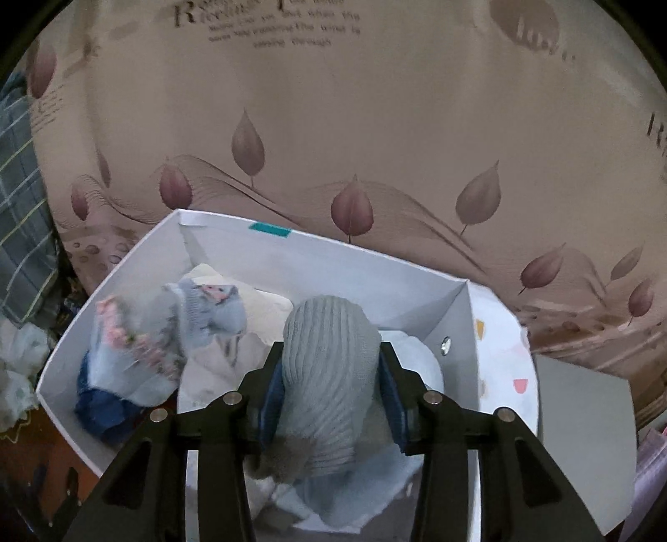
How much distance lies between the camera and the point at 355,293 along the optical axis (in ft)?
0.805

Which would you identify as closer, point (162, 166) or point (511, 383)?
point (511, 383)

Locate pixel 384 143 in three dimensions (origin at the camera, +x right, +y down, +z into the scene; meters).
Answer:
(0.056, -0.150, 0.242)

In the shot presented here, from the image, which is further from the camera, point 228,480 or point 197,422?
point 197,422

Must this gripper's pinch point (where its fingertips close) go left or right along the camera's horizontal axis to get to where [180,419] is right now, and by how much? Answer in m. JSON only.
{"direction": "left", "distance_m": 0.052}

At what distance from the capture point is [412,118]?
8.32 inches

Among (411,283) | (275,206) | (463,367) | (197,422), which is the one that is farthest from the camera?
(275,206)

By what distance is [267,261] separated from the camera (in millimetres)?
243

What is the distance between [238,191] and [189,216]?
142 mm

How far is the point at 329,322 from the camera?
0.112m

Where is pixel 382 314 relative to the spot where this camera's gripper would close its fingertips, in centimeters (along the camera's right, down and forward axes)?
(5.0, -0.5, 12.8)

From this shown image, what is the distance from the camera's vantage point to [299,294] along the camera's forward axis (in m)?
0.265

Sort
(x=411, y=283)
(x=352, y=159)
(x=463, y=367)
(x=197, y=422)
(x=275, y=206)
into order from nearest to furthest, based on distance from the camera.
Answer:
(x=197, y=422), (x=463, y=367), (x=411, y=283), (x=352, y=159), (x=275, y=206)

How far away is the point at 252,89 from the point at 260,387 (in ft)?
0.976

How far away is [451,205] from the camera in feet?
0.910

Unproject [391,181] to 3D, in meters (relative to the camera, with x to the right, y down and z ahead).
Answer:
(0.069, -0.118, 0.278)

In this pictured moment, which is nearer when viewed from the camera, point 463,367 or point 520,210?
point 463,367

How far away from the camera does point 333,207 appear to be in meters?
0.330

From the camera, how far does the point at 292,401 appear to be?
0.305ft

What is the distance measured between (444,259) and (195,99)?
1.352ft

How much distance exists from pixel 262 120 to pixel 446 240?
0.281 meters

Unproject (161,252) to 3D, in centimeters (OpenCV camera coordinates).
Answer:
(-17.0, -3.1, 21.4)

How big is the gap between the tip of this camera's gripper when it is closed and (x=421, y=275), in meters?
0.120

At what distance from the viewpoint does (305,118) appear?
241 millimetres

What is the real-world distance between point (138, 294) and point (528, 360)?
17.65 inches

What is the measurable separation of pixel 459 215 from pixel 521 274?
145mm

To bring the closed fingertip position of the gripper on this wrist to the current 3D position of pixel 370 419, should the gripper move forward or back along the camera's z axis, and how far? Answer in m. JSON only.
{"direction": "back", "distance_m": 0.036}
